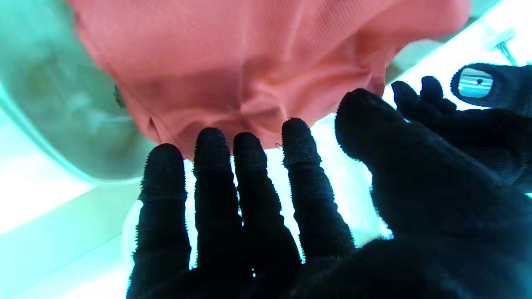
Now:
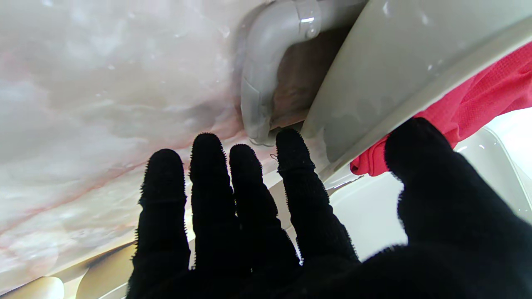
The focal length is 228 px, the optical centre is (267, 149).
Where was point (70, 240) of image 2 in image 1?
out of view
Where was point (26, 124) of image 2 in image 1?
out of view
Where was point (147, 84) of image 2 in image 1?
out of view
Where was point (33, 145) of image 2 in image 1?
out of view
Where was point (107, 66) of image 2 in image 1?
out of view
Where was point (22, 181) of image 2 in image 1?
out of view
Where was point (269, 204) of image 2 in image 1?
on the gripper
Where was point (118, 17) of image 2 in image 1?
out of view
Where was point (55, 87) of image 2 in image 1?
out of view
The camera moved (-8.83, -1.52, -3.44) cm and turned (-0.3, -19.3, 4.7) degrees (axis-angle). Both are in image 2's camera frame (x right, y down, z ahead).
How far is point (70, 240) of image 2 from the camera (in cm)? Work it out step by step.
Match in image 1: out of view, so can't triangulate
Depth ≈ 24.5 cm
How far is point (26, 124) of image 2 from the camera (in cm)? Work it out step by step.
Match in image 1: out of view, so can't triangulate
Depth ≈ 9.7 cm
